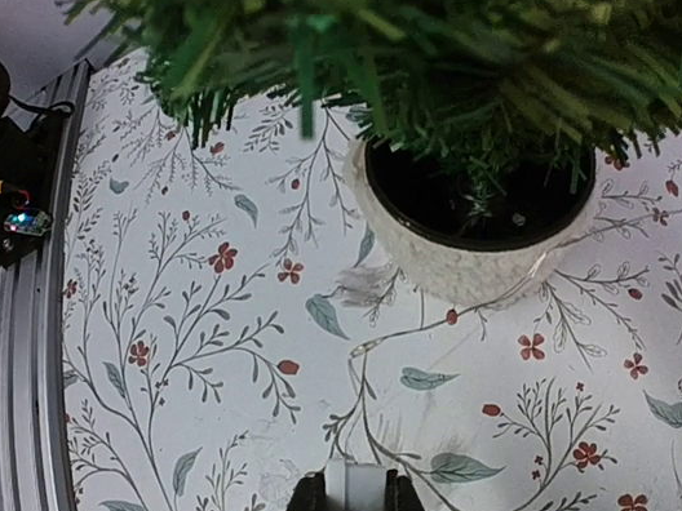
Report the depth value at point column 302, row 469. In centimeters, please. about 18.7 centimeters
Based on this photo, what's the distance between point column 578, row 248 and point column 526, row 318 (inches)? about 2.0 inches
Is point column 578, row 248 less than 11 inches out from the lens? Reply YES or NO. YES
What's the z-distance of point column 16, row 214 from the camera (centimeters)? about 31.3 centimeters
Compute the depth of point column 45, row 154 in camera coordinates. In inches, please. about 14.3 inches
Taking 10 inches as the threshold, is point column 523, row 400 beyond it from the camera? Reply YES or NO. NO
